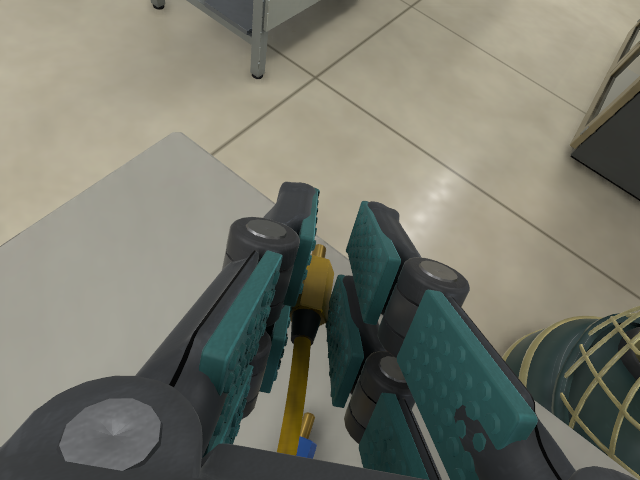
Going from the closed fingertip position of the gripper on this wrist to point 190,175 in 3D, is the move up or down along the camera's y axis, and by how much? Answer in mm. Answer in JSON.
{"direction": "up", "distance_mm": 57}

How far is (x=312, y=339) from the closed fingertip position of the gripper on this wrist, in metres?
0.02

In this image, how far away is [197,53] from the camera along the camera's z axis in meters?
1.48

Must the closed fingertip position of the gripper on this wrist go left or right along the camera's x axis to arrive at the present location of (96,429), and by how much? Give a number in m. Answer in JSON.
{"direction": "left", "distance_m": 0.021}

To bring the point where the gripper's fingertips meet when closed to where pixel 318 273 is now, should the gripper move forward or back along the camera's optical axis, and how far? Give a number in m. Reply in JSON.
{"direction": "forward", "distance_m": 0.023}

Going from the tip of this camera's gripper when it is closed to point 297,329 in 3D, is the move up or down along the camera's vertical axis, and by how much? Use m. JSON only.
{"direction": "down", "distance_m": 0.018}

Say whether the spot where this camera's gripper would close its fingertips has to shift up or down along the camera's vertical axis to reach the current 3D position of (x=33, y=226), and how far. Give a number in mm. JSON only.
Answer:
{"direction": "up", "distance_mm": 21}

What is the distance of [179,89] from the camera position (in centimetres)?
137.3

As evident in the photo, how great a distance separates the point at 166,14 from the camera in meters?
1.55

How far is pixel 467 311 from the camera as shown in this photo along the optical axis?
1170mm

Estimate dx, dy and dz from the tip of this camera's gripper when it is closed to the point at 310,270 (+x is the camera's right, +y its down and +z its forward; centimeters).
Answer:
(-0.5, -0.1, 2.3)

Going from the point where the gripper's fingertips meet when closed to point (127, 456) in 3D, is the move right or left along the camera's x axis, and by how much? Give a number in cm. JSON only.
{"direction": "left", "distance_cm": 1.7}

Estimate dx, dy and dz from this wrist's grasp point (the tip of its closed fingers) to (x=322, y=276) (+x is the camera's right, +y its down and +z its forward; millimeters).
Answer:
(0, 1, 22)

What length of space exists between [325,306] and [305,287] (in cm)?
1.0

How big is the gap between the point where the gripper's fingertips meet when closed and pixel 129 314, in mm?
137

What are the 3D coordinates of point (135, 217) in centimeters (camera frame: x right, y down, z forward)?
(-11.4, -1.4, 24.0)

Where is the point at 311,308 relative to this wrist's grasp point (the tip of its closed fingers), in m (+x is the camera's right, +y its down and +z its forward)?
(-0.004, 0.011, 0.011)

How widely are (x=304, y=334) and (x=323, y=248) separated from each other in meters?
0.04

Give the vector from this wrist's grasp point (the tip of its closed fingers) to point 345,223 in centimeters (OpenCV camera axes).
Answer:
(8.0, -6.6, 110.9)
